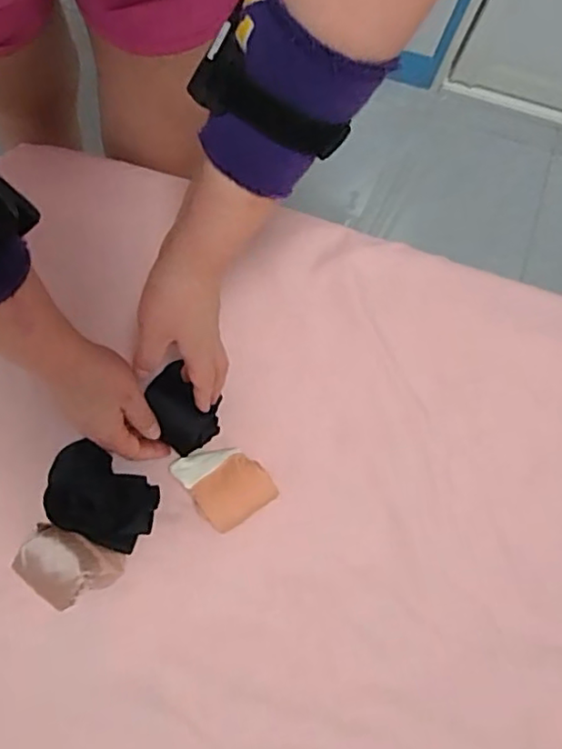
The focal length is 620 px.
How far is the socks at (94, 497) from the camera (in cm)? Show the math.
Edge pixels: (48, 472), (152, 524)
Real size ≈ 9.9 cm
Size in pixels = sqrt((152 - 48)^2 + (524 - 472)^2) = 116 px
Distance = focal length * real size / size in pixels = 620 * 9.9 / 116 = 52.9 cm
